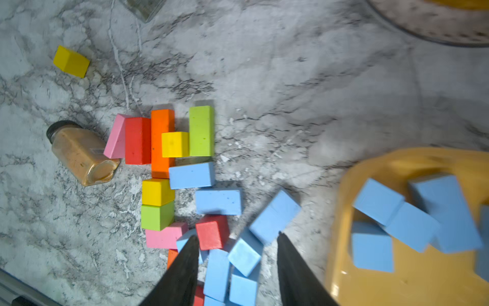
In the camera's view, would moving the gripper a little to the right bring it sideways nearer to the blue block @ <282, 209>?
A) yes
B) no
A
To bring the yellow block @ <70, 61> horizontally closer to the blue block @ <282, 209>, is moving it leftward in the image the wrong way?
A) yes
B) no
A
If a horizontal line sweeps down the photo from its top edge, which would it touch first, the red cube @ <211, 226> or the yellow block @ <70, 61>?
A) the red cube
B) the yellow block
B
